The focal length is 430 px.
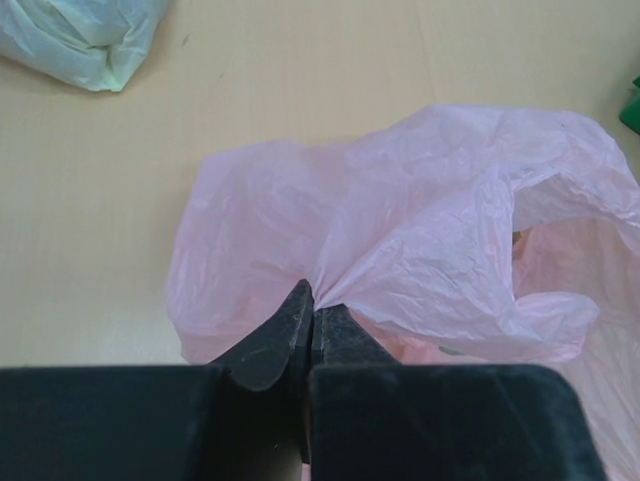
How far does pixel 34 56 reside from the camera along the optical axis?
355 millimetres

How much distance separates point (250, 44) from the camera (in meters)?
0.435

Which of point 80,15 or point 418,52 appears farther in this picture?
point 418,52

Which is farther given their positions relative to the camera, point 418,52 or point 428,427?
point 418,52

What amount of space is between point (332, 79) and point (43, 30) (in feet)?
0.814

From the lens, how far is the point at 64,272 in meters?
0.338

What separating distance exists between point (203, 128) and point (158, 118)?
4.1cm

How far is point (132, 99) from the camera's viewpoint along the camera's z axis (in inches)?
15.59

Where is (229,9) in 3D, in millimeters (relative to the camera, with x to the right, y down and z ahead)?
(-94, -239, 446)

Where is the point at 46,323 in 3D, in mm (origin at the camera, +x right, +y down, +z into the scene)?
(-203, 61, 324)

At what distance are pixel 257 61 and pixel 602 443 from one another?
17.98 inches

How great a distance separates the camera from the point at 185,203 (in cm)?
37.0

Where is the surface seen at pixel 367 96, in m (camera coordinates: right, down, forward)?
(0.049, -0.145, 0.433)

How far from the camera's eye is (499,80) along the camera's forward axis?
0.465m

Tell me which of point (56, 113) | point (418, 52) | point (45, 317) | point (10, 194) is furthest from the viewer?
point (418, 52)

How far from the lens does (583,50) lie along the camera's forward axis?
50.0 centimetres

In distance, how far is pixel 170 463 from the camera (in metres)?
0.030

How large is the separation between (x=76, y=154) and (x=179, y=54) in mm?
137

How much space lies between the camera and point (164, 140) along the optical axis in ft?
1.269

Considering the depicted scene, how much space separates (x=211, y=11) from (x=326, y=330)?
0.444m

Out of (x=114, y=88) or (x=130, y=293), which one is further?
(x=114, y=88)

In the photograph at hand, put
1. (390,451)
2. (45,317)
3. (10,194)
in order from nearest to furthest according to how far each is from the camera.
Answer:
(390,451) → (45,317) → (10,194)

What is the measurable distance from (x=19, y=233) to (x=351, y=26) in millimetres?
371
